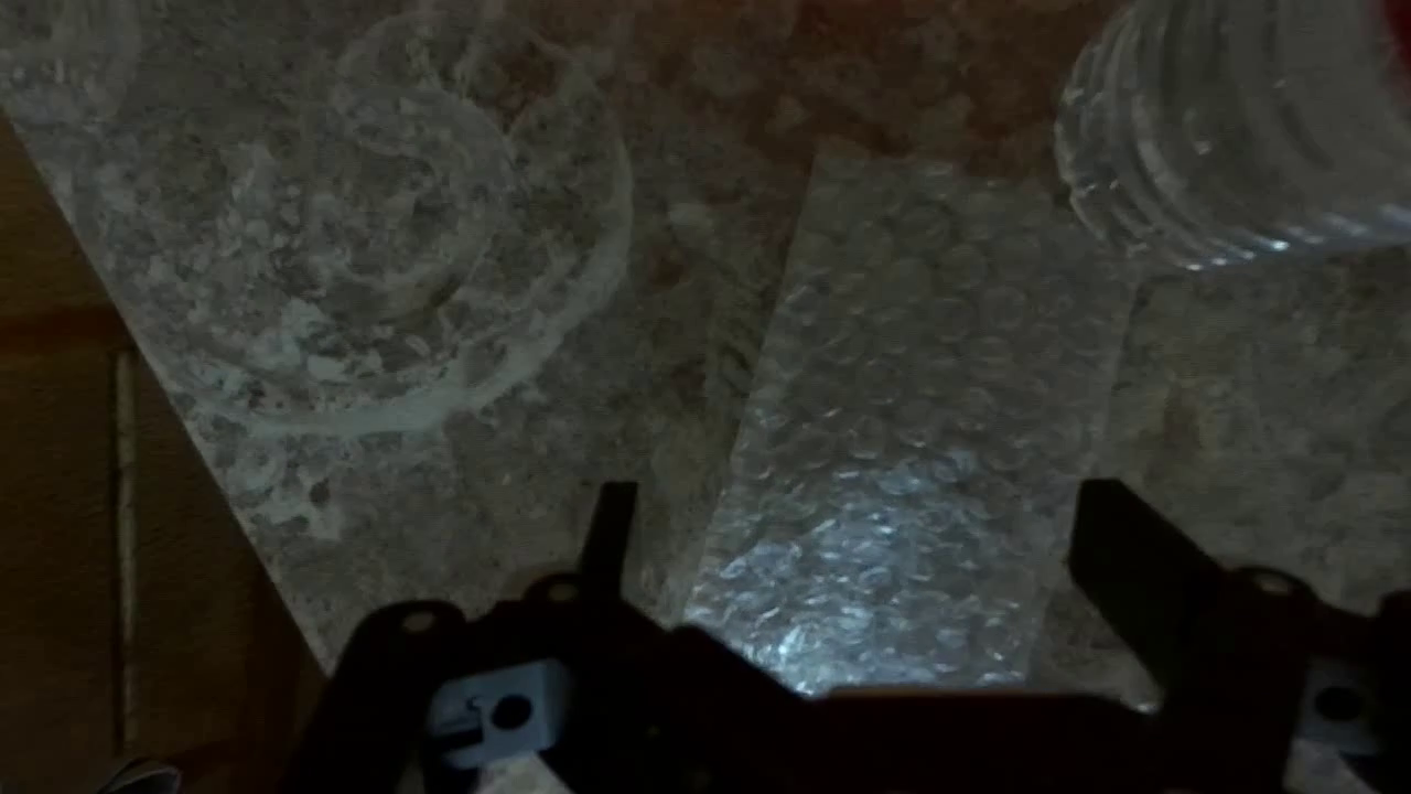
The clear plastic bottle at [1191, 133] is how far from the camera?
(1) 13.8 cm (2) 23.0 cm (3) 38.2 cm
(1)
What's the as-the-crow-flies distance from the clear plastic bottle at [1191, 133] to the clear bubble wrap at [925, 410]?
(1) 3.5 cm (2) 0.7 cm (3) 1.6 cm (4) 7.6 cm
(4)
